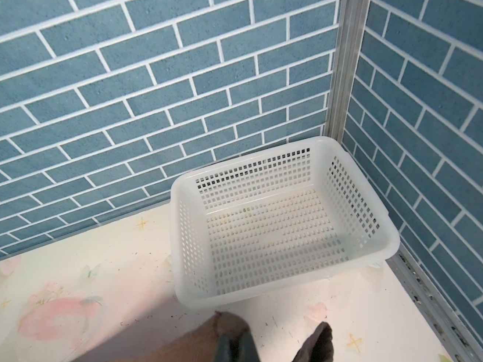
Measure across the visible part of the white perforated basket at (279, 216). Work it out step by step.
True size ≈ 35.6 cm
Edge pixels: (171, 245), (375, 192)
Size in the image = √((375 − 171)² + (245 − 192)²) = 211 px
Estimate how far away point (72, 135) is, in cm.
47.0
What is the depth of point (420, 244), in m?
0.466
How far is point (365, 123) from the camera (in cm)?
51.3
